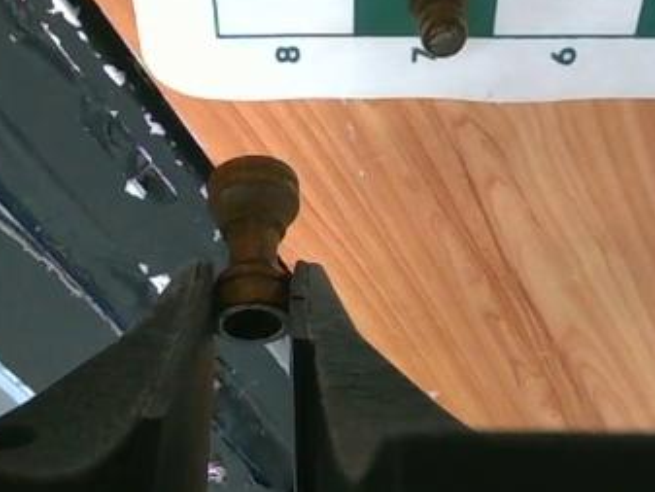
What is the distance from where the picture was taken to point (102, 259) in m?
0.284

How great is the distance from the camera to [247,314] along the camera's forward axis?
0.457ft

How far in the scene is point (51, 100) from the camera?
0.790ft

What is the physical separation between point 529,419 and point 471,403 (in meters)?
0.025

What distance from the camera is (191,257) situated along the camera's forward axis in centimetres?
28.3

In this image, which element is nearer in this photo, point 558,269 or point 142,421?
point 142,421

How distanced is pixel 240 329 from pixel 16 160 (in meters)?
0.148

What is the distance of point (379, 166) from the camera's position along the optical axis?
25.4 centimetres

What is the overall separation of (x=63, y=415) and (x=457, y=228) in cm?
20.4

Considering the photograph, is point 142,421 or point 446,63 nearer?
point 142,421

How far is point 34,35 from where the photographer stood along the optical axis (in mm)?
226

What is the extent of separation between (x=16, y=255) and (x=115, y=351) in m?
0.197

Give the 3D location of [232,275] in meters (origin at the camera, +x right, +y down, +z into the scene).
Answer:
(-0.016, 0.005, 0.138)

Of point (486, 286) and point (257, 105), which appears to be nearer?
point (257, 105)

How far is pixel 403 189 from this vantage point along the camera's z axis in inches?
10.25

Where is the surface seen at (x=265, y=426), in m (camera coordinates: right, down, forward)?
(-0.026, 0.073, 0.351)

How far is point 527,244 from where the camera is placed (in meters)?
0.275

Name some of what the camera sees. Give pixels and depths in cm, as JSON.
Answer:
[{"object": "board", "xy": [638, 67], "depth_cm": 22.6}]
